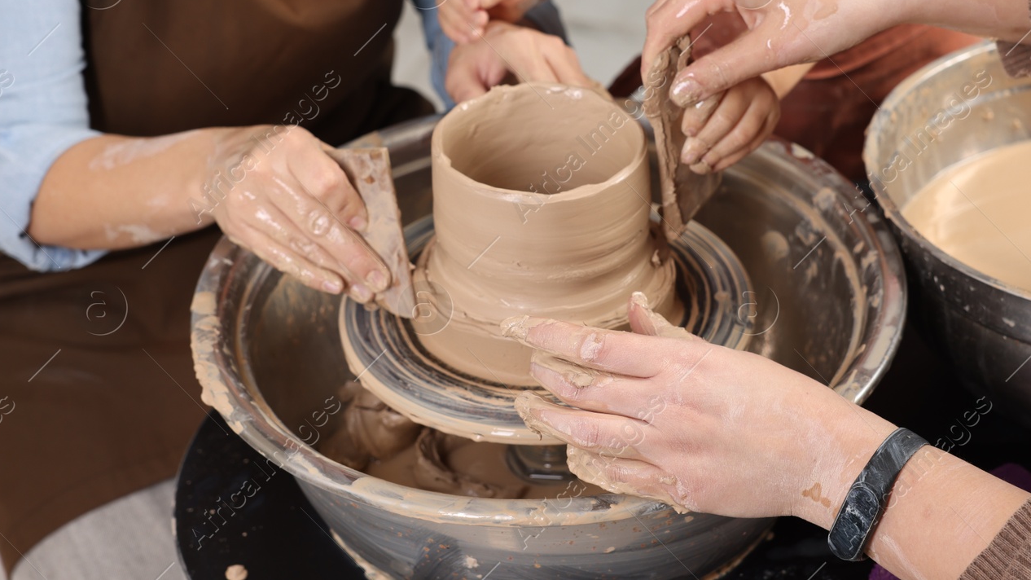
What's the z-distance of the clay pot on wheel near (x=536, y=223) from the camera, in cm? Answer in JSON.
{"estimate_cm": 87.8}
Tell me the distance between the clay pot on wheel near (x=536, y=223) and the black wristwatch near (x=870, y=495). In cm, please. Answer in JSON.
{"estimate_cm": 22.1}
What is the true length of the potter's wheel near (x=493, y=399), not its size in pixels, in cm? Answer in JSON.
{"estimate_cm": 22.2}
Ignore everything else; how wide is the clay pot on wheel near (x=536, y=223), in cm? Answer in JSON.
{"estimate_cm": 14.4}
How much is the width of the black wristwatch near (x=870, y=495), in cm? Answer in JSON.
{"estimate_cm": 1.9}
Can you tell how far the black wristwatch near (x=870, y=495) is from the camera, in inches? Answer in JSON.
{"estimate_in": 30.8}
